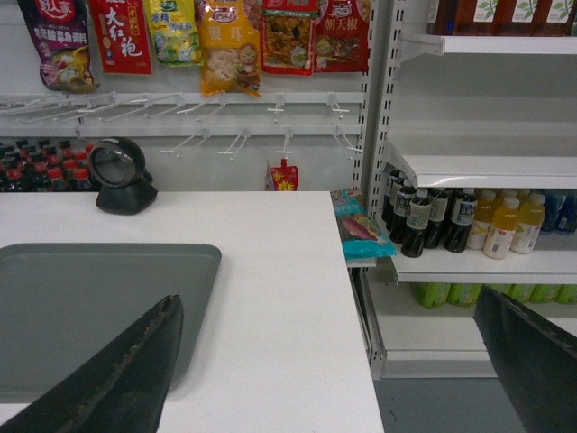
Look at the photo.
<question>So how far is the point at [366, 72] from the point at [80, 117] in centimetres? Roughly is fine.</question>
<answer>86</answer>
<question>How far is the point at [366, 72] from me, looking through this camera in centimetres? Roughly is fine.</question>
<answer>105</answer>
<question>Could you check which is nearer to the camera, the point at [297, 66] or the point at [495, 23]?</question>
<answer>point at [495, 23]</answer>
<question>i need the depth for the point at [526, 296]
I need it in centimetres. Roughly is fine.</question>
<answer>122</answer>
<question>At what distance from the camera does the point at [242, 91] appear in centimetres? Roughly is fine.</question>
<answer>104</answer>
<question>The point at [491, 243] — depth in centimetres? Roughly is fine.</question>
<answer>104</answer>
